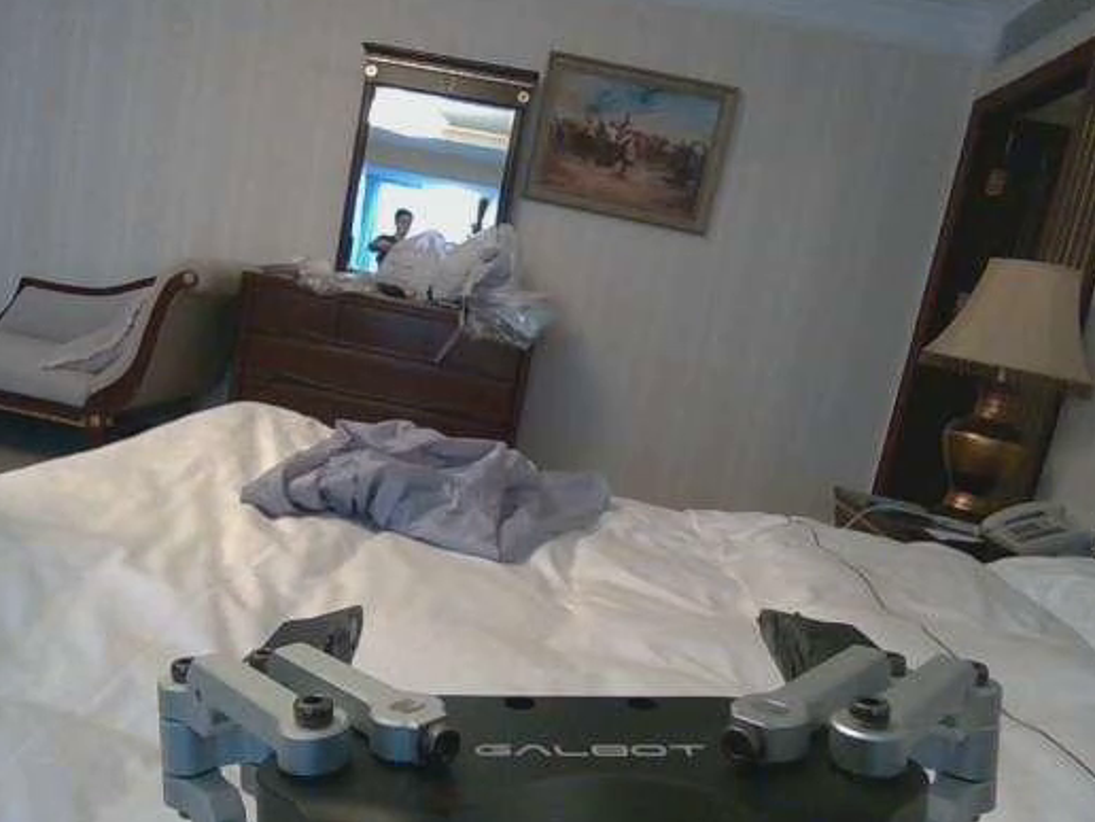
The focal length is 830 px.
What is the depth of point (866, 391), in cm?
361.0
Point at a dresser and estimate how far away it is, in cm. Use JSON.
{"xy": [340, 353], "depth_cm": 322.2}
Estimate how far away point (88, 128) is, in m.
3.675
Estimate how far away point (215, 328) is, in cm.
336.3
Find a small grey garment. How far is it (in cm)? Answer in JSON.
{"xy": [472, 495], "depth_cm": 124.4}
